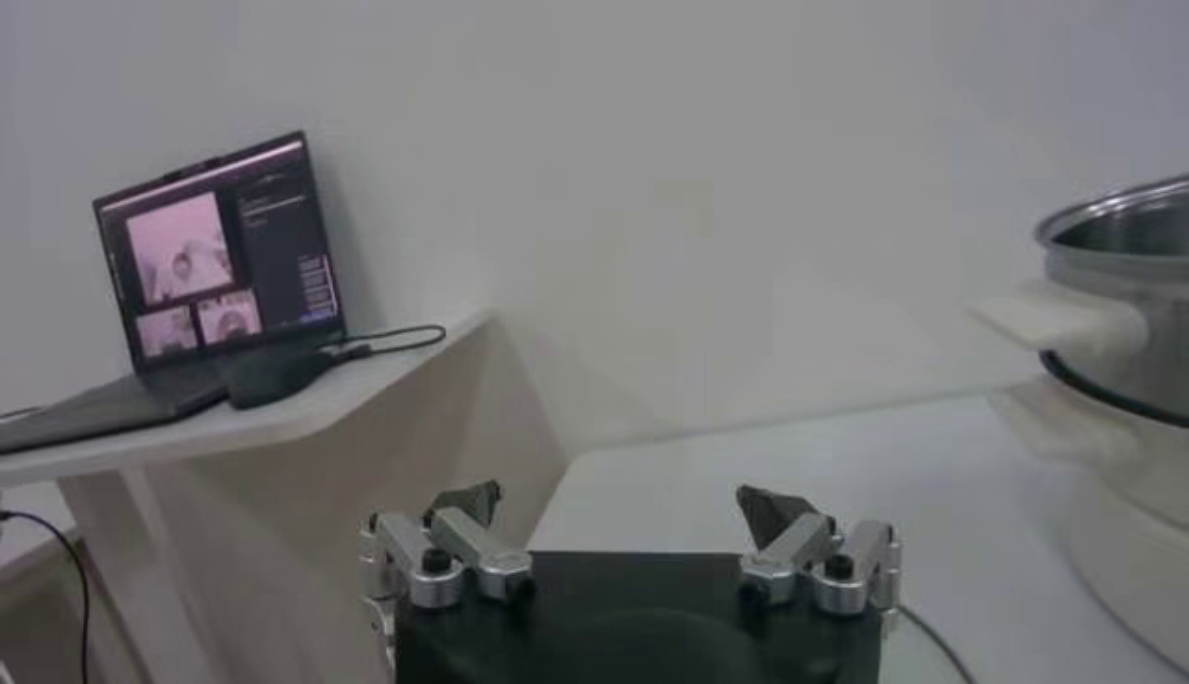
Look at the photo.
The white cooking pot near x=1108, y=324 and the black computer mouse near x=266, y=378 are 56.9 centimeters apart.
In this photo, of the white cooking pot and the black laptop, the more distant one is the black laptop.
